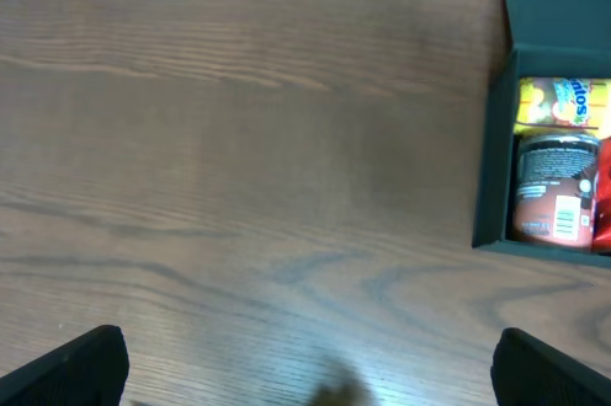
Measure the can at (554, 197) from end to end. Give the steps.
True size ≈ 10.0 cm
Edge pixels: (551, 243), (559, 133)
Apparent size = √((559 − 551)² + (243 − 133)²) = 110 px
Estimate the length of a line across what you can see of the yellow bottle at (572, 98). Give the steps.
True size ≈ 4.8 cm
Edge pixels: (571, 129), (574, 79)
Apparent size = √((574 − 571)² + (129 − 79)²) = 50 px
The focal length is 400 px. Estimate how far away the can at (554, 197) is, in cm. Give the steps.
Distance = focal length × true size / apparent size = 400 × 10.0 / 110 = 36.4 cm
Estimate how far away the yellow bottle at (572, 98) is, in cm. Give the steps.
Distance = focal length × true size / apparent size = 400 × 4.8 / 50 = 38.4 cm
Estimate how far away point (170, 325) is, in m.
0.443
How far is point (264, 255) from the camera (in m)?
0.443
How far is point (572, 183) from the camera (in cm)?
33.9
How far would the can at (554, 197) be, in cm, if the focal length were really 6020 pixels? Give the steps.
Distance = focal length × true size / apparent size = 6020 × 10.0 / 110 = 547.3 cm
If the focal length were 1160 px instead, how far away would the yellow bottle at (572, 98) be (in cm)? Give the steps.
Distance = focal length × true size / apparent size = 1160 × 4.8 / 50 = 111.4 cm
